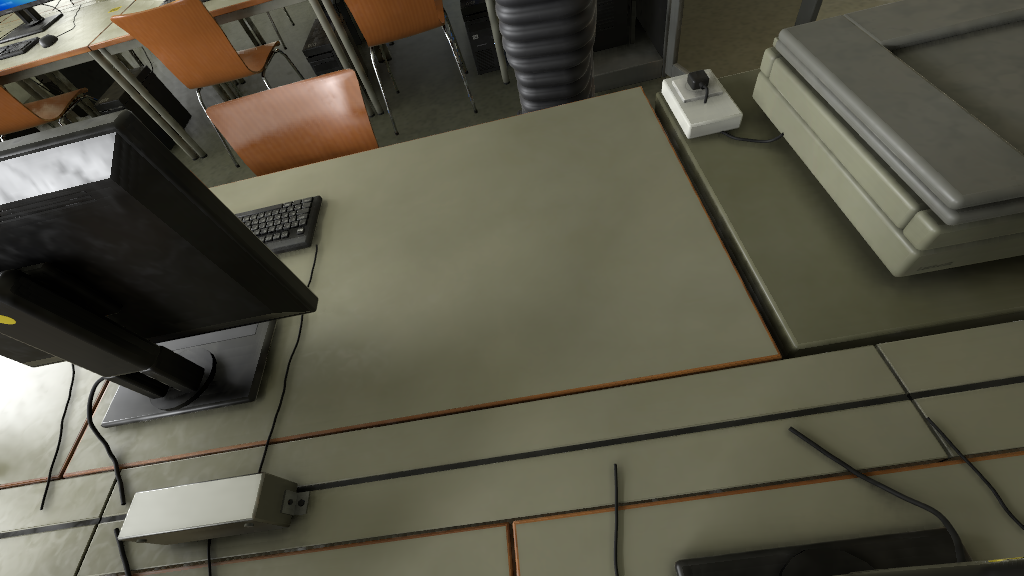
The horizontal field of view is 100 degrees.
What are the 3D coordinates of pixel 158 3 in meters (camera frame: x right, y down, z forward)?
(-1.946, -1.566, 2.365)

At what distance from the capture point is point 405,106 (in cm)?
262.9

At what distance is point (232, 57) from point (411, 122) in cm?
90.1

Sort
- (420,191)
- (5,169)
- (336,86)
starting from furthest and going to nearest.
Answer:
(336,86), (420,191), (5,169)

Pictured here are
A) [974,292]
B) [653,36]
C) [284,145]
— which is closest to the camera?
[974,292]

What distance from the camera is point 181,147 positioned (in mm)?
2675

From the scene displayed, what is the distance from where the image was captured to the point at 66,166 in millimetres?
468

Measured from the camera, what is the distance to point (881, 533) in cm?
48.6

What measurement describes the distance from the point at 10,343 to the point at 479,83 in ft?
7.92

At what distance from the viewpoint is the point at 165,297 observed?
2.116ft

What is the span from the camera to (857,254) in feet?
2.26

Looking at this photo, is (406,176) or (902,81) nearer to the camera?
(902,81)

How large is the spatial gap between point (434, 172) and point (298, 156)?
21.69 inches

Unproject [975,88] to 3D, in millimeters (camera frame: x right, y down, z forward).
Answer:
(673, -290, 624)

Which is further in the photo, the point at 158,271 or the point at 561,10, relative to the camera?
the point at 561,10

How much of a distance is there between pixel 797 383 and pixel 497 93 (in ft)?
7.70

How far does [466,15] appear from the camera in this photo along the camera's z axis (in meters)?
2.43

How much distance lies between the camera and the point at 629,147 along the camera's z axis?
939 mm

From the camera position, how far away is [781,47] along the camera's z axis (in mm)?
779

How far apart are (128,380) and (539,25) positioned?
4.185 ft

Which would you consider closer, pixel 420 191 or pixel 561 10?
pixel 420 191

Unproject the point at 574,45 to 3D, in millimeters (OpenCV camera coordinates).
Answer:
(186, -721, 1277)

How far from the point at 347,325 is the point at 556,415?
0.43 metres
